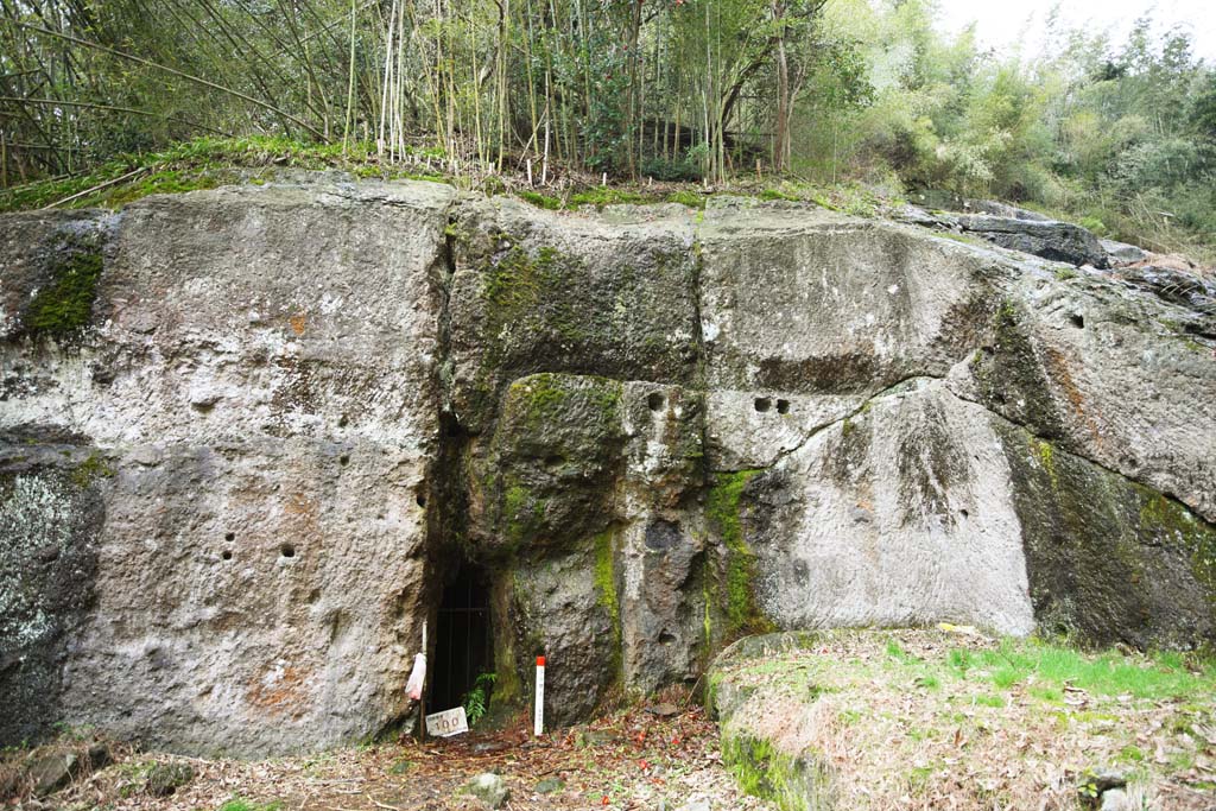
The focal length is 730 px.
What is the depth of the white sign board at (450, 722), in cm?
594.1
